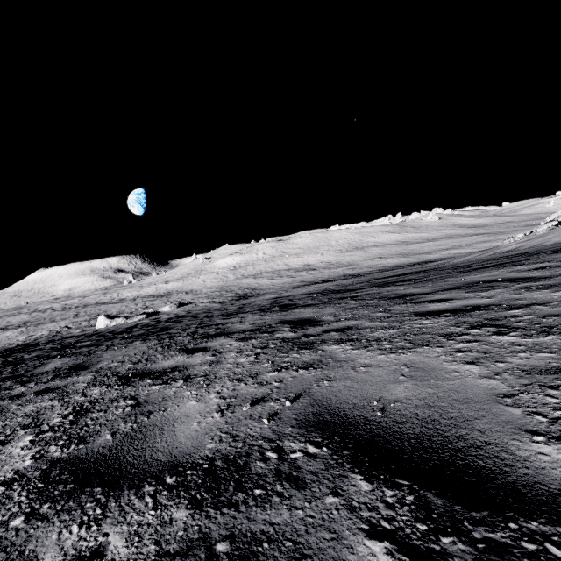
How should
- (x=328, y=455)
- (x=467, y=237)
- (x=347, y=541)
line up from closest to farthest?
1. (x=347, y=541)
2. (x=328, y=455)
3. (x=467, y=237)

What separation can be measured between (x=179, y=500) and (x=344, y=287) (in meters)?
11.7

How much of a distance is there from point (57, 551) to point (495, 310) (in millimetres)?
4253

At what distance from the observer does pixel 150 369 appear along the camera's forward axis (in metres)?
3.90

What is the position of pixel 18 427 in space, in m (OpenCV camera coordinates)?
(-2.46, 1.38, 2.63)

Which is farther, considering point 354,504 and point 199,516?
point 199,516

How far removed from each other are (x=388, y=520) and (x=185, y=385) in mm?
2372

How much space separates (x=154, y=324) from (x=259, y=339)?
10.6 meters

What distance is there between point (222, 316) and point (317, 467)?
29.0 ft

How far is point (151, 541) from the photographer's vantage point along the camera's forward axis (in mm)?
1080

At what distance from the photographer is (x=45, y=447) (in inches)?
82.3

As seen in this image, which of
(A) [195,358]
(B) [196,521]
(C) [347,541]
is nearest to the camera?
(C) [347,541]

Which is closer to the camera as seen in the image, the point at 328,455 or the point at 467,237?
the point at 328,455

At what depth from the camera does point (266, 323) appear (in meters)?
6.08

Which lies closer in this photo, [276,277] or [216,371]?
[216,371]

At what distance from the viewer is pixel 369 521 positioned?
980 mm

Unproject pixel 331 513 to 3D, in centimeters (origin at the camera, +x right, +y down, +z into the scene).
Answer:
(19, 87, 104)

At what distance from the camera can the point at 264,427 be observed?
175 centimetres

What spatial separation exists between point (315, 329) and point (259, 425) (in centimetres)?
274

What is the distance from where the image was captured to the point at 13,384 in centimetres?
479

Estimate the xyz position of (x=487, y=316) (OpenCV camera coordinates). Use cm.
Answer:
(240, 41, 325)

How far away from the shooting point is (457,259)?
16500mm

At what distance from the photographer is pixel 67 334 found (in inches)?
993
